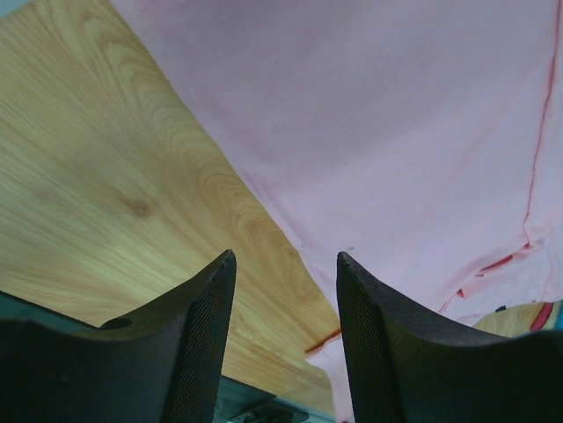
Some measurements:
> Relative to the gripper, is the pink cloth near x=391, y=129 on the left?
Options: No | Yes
No
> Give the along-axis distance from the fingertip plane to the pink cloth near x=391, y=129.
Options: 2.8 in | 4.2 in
4.2 in
